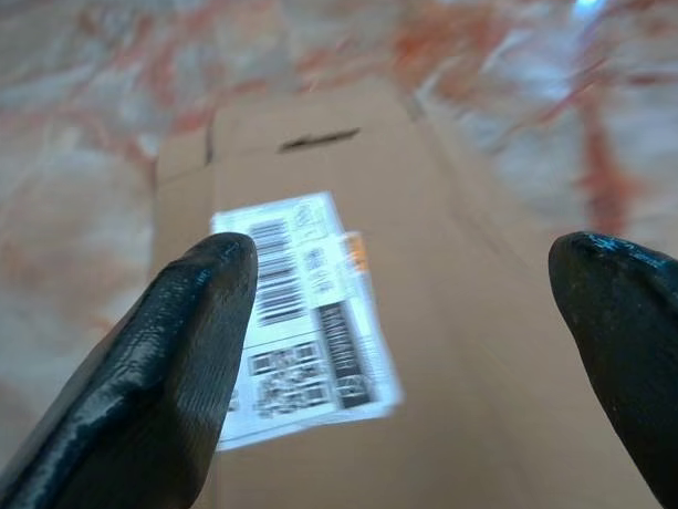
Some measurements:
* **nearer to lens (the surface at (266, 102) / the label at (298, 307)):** The label at (298, 307)
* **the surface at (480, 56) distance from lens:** 30.9 cm
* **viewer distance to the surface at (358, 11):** 38.7 cm
